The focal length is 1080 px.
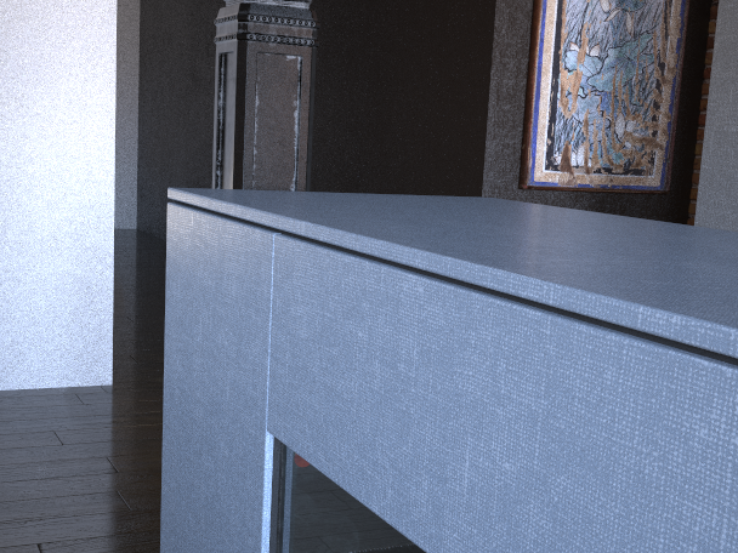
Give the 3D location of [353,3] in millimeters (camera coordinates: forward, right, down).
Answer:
(5571, -77, -1391)

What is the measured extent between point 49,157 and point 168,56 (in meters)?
5.25

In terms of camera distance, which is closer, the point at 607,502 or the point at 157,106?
the point at 607,502

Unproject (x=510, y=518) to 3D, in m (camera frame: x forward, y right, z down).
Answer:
(0.84, 0.11, 0.19)

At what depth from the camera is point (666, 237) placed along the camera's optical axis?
1281 millimetres

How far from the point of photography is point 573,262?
94 cm

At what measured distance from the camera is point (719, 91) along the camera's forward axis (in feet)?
12.5

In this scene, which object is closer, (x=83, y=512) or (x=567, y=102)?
(x=83, y=512)

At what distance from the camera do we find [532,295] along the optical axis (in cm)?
81

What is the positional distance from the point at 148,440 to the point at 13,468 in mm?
445

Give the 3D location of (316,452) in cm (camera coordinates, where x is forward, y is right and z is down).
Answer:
(119, -6, 20)

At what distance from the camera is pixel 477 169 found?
4491 mm

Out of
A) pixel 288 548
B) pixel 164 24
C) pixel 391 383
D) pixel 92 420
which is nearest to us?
pixel 391 383

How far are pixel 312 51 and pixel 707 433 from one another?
147 cm

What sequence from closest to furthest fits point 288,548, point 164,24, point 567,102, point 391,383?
1. point 391,383
2. point 288,548
3. point 567,102
4. point 164,24

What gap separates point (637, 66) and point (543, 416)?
410cm

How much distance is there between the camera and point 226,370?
1.47m

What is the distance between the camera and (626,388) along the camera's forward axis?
0.71 m

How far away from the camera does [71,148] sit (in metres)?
3.72

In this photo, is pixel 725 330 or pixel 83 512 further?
pixel 83 512

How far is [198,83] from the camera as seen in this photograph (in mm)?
8013

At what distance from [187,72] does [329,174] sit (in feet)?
9.32

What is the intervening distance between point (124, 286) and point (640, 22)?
3263mm
